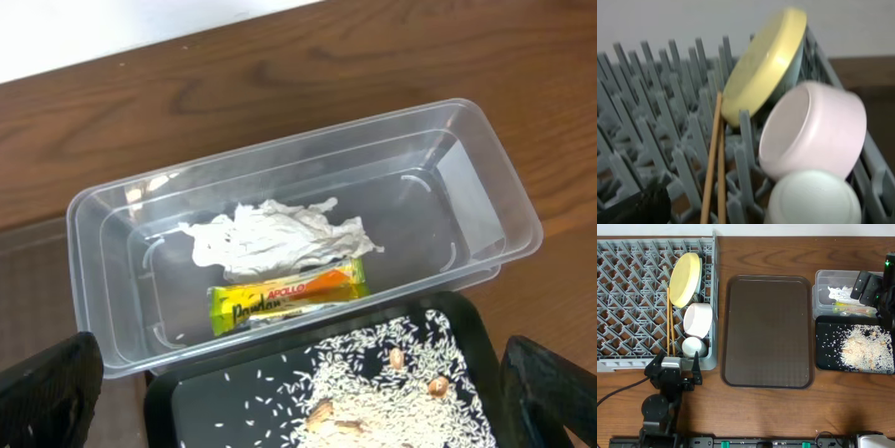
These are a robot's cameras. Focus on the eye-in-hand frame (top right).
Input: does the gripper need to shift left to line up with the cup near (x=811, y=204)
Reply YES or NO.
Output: NO.
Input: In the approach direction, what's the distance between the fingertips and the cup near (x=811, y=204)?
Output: About 3.7 cm.
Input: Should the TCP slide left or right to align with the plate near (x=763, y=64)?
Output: Left!
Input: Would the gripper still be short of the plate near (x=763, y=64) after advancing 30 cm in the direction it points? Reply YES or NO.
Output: NO.
